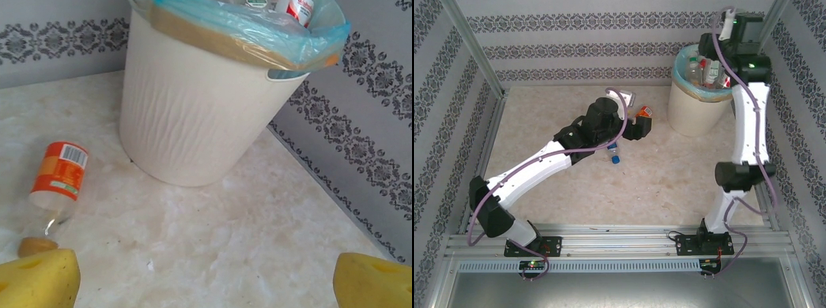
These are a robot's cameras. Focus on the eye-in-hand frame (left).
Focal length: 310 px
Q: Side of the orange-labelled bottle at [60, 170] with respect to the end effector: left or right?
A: That's left.
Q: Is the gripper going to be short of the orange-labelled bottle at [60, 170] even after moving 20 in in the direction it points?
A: No
